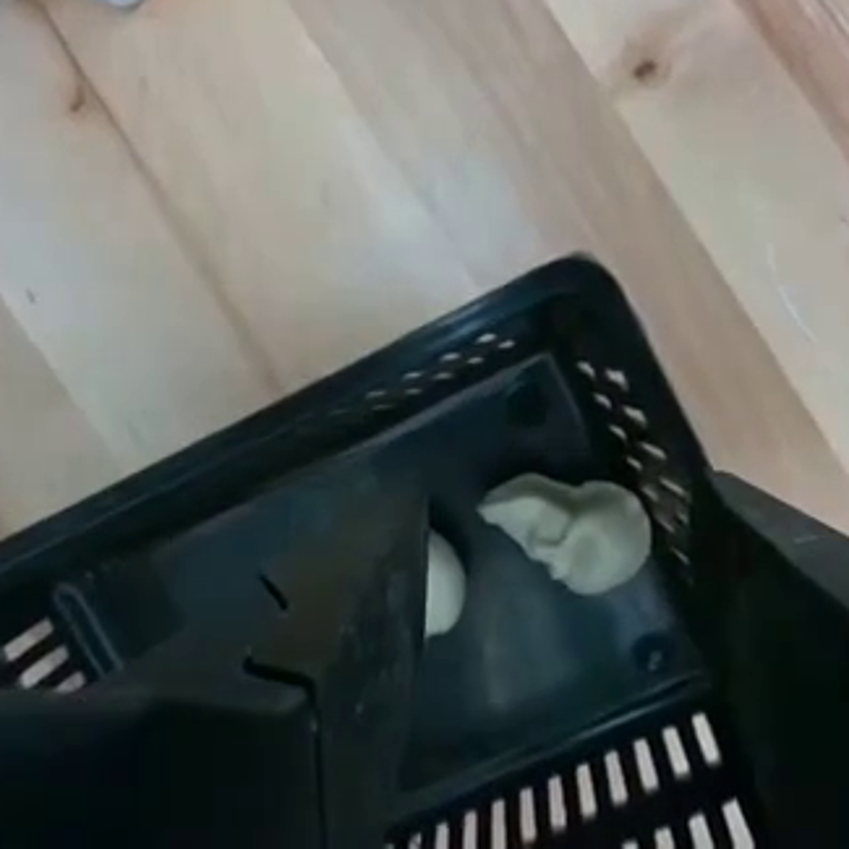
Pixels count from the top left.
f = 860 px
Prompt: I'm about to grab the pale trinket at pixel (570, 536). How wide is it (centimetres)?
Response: Around 2.1 centimetres

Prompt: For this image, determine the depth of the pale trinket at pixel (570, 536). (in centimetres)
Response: Around 16.9 centimetres

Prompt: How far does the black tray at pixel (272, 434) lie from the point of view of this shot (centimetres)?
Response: Around 13.2 centimetres

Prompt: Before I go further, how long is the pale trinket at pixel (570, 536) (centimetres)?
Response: Around 3.0 centimetres

